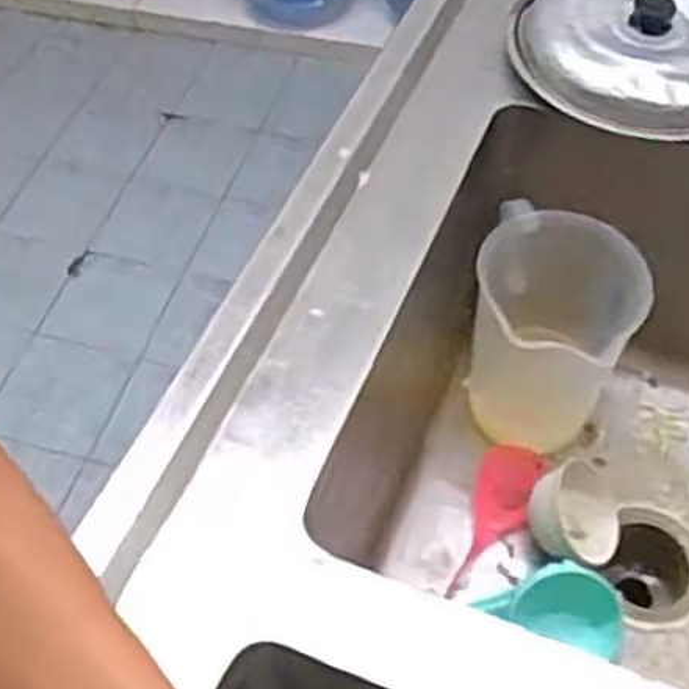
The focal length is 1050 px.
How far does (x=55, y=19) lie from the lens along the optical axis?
2.36 meters

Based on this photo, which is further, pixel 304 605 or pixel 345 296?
pixel 345 296

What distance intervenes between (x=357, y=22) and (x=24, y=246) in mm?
840

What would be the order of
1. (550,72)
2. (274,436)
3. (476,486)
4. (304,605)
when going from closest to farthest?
(304,605)
(274,436)
(550,72)
(476,486)

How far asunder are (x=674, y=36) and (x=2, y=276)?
138.5cm

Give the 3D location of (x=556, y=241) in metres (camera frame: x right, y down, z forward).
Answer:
(0.194, -0.094, 0.956)

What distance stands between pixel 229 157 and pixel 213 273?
372mm

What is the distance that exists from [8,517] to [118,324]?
1443mm

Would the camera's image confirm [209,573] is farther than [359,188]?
No

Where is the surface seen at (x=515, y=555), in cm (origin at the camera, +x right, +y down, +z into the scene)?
(15.6, 18.9, 99.2)

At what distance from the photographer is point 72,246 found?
1966 mm

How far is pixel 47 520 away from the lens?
449 mm

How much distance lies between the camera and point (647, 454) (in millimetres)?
1050

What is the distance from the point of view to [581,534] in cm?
99.3

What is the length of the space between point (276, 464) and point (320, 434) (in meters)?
0.04

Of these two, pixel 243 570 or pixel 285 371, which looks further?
pixel 285 371

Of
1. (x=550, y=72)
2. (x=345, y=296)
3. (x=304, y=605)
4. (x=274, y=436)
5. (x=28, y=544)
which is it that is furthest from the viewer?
(x=550, y=72)

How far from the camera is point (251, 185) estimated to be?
2051 millimetres

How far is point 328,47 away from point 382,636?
1755 mm

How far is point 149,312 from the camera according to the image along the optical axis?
6.071 ft

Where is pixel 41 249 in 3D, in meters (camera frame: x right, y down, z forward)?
(-0.568, -0.179, 1.963)

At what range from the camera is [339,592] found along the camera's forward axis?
2.174ft

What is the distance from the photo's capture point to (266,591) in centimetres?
66.1
